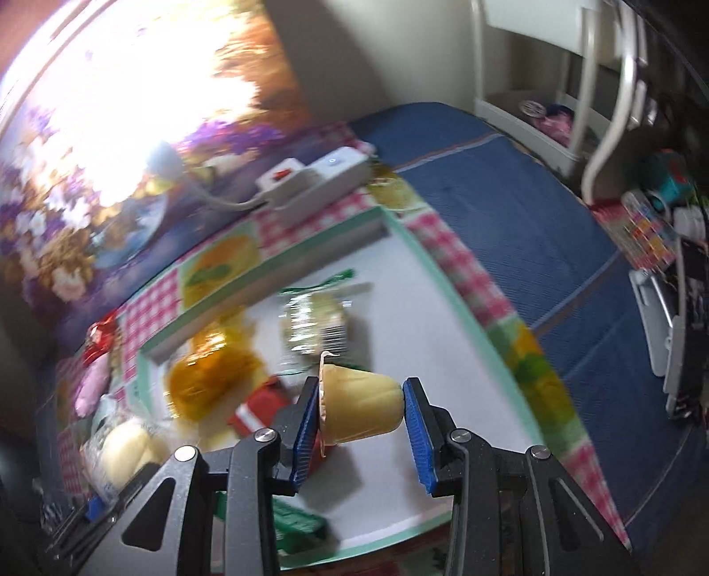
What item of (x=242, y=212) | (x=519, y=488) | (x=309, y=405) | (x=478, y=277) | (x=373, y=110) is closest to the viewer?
(x=519, y=488)

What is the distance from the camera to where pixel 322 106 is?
32.6 cm

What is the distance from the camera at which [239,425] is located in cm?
16.7

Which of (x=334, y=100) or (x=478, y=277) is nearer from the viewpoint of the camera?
(x=478, y=277)

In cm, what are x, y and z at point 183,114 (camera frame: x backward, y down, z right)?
(-19.0, -21.5, -19.2)

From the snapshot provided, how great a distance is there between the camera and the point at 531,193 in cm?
23.4

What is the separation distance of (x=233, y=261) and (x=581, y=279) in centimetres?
35.2

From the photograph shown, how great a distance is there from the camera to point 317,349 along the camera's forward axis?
7.30 inches

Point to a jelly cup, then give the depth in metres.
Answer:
[361,406], 0.106 metres

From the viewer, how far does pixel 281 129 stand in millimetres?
249

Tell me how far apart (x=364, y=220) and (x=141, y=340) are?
1.003 ft

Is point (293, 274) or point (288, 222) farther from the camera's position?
point (288, 222)

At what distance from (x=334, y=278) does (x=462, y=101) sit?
0.44 m

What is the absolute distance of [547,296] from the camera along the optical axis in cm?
18.8

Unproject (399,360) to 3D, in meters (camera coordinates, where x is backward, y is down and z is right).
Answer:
(-0.193, 0.035, 0.029)

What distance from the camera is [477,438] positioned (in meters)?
0.07

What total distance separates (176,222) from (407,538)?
38.9cm

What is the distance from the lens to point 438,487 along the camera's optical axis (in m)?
0.06
